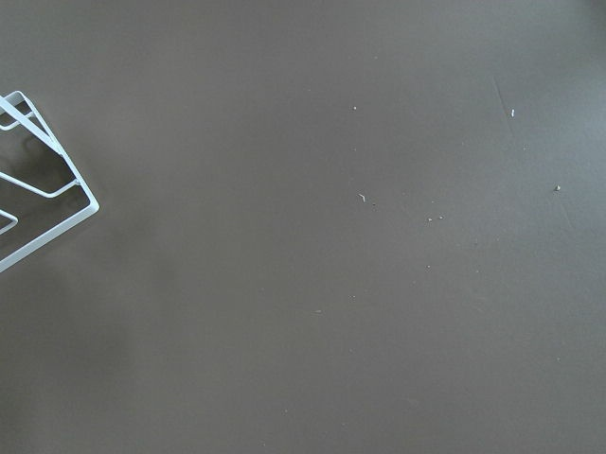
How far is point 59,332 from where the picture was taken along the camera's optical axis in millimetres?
345

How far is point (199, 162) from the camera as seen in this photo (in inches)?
15.06

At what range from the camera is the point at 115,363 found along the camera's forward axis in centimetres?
34.1

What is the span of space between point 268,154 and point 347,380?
200mm

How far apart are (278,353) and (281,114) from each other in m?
0.207

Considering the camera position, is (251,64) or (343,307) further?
(251,64)

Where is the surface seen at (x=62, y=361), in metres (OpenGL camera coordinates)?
(-0.186, -0.102, -0.340)

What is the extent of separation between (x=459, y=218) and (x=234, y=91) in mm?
230

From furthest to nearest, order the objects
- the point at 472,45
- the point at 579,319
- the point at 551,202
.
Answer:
the point at 472,45, the point at 551,202, the point at 579,319

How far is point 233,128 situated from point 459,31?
0.782 feet

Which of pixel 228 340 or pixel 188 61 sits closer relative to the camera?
pixel 228 340

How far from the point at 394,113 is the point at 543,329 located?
0.223 meters

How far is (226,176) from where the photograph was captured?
0.381 meters

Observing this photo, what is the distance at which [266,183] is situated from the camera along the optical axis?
0.380 meters

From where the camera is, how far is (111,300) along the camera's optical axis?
352 mm

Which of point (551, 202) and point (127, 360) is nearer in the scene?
point (127, 360)

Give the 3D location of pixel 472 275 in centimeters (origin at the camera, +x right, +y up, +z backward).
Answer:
(14.1, -3.9, -36.8)

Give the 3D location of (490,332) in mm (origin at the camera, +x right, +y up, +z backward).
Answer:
(151, -84, -358)

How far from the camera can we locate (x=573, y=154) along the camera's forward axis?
1.308 feet

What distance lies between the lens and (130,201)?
372 millimetres

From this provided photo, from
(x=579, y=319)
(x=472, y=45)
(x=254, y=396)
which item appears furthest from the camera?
(x=472, y=45)

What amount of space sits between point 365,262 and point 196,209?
14.9cm

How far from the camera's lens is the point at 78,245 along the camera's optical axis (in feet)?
1.186
